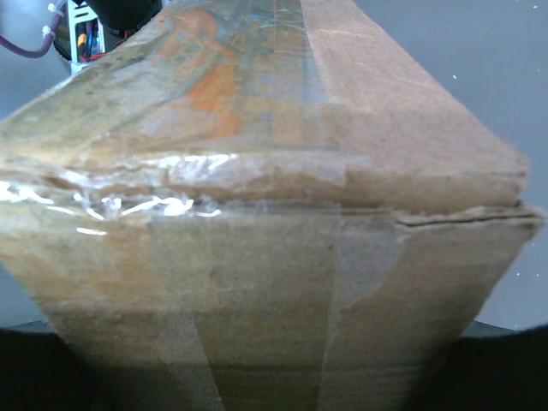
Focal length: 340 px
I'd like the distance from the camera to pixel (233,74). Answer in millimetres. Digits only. 68
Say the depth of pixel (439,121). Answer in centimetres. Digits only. 6.2
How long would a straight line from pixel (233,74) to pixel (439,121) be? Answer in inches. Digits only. 1.6
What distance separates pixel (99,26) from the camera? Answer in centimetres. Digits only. 39.5
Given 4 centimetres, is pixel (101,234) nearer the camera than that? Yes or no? No.
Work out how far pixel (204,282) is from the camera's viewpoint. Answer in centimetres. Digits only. 5.5
